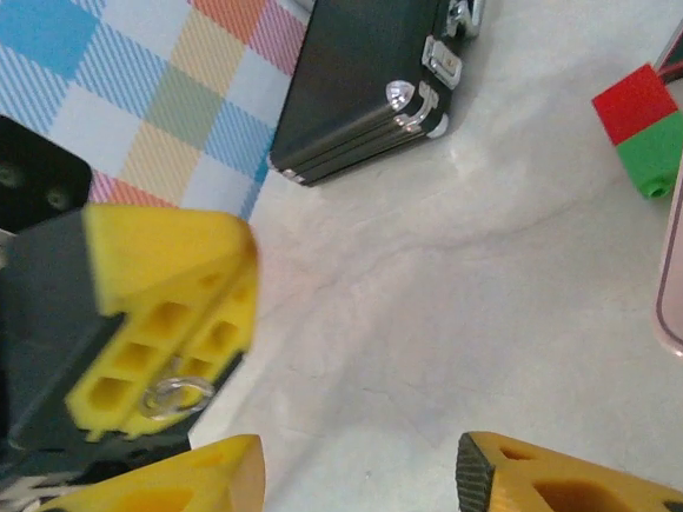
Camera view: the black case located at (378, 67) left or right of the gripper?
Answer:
right
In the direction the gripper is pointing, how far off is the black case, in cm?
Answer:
35.0
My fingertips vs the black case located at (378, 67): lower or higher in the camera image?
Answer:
lower
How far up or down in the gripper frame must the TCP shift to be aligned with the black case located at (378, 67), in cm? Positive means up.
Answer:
6.5
